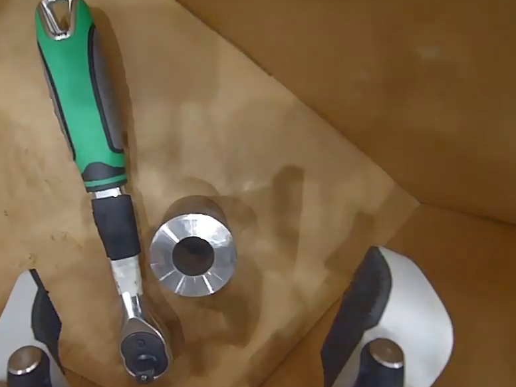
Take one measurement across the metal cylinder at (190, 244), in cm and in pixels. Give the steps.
Physical size ≈ 3.9 cm
Opposite edges: (159, 227), (234, 270)
Size in the image = √((234 − 159)² + (270 − 227)²) = 86 px
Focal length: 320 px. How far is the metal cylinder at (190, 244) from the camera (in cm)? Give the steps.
Distance = focal length × physical size ÷ size in the image = 320 × 3.9 ÷ 86 = 14.5 cm
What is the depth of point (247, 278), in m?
0.199
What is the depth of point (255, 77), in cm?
16.1
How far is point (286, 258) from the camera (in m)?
0.197
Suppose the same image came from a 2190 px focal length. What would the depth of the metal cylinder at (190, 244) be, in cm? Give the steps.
Distance = focal length × physical size ÷ size in the image = 2190 × 3.9 ÷ 86 = 99.3 cm
